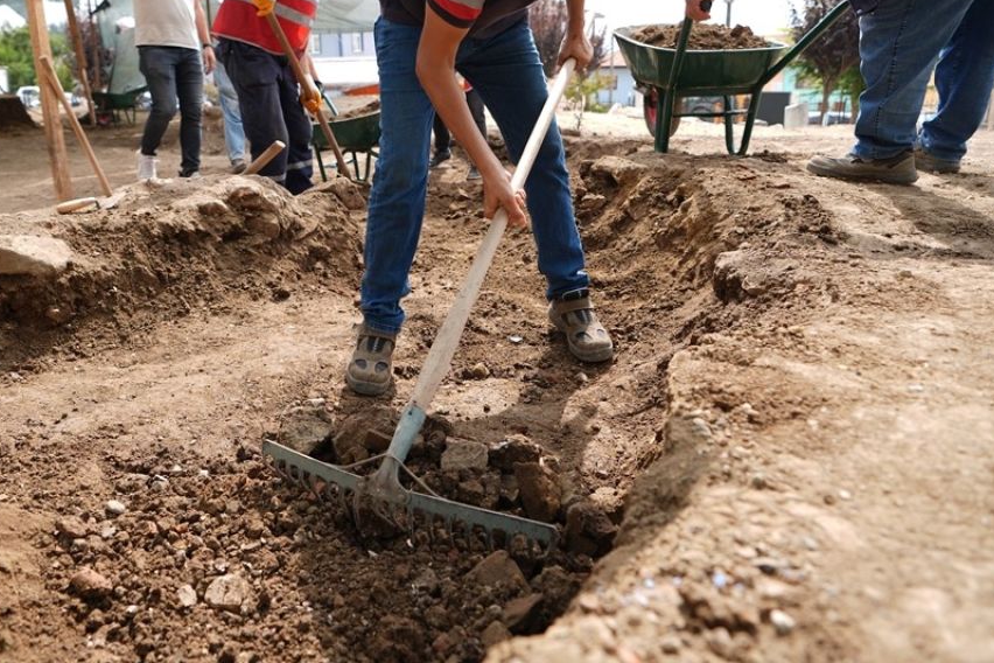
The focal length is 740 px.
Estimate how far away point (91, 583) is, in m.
1.459
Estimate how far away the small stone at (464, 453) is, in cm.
173.4
